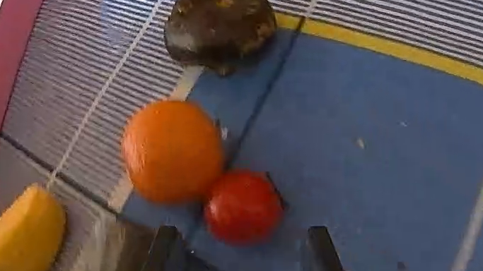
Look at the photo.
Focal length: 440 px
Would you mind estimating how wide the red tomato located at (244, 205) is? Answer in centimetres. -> about 2.8 cm
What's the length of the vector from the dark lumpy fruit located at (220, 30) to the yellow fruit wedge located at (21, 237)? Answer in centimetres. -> about 11.9 cm
